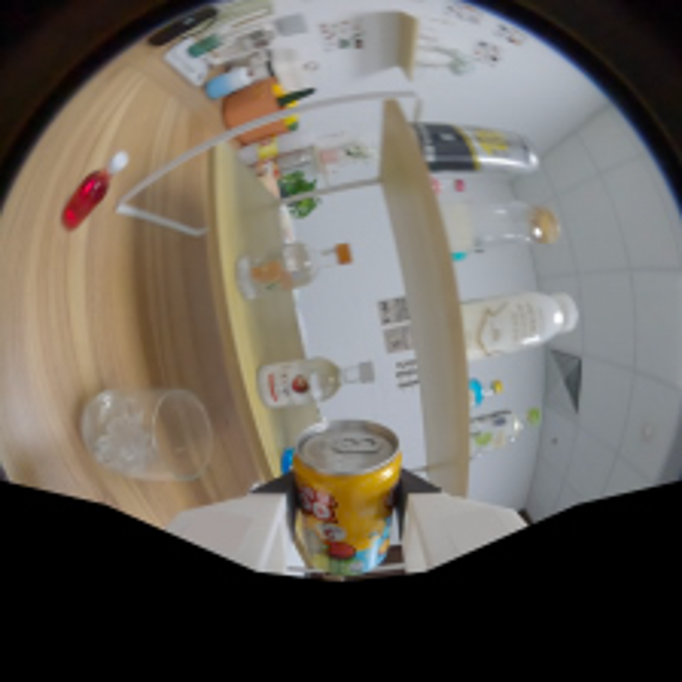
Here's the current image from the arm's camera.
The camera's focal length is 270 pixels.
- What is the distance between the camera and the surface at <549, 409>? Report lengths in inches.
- Approx. 72.9 inches
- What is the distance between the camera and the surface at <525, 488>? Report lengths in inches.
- Approx. 82.8 inches
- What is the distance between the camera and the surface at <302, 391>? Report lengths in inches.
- Approx. 8.3 inches
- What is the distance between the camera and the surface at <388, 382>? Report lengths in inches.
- Approx. 81.0 inches
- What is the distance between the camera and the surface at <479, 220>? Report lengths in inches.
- Approx. 7.2 inches
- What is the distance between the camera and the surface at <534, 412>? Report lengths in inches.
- Approx. 8.4 inches
